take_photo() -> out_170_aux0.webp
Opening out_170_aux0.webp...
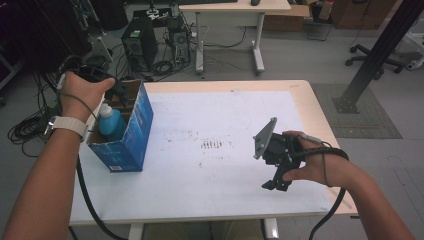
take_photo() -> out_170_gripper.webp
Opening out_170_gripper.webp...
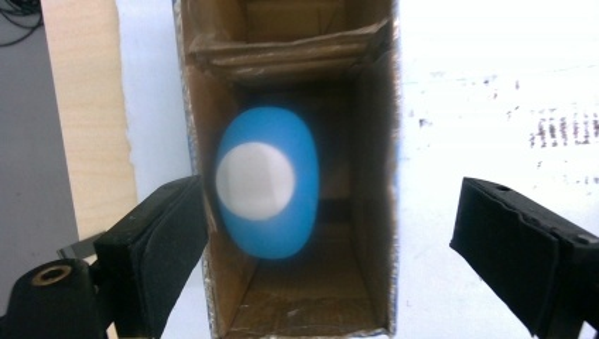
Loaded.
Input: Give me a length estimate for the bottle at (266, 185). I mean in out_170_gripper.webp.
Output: Around 0.074 metres.
